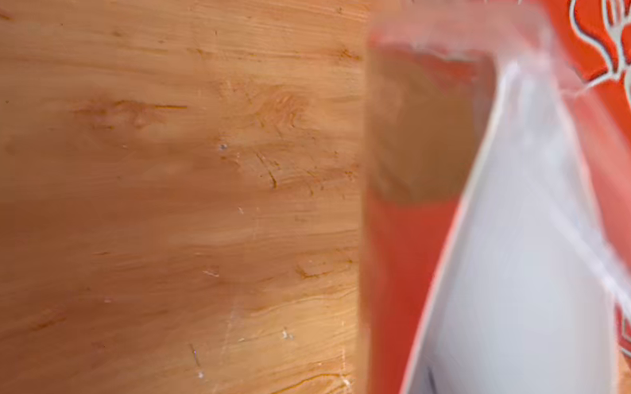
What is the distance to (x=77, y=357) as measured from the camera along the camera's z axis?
254 mm

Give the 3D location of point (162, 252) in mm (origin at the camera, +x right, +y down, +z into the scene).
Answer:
(-73, 29, 302)

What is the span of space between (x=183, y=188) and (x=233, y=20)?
6.17 inches

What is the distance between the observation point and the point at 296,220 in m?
0.358

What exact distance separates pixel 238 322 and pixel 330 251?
0.083 m

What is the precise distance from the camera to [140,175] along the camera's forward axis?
12.72 inches

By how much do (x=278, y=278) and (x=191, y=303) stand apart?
53 mm

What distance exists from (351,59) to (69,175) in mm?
262

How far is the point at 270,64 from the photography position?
434 millimetres

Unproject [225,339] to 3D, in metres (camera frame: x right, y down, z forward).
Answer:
(-0.043, 0.070, 0.288)

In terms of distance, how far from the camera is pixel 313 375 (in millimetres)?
299

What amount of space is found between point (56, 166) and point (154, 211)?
0.045 meters

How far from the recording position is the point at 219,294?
0.990 feet

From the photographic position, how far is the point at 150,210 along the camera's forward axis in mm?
313

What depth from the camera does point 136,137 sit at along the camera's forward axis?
1.105 feet

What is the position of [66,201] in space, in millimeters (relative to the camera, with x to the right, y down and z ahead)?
(-112, 5, 295)

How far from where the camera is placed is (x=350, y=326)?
329 mm
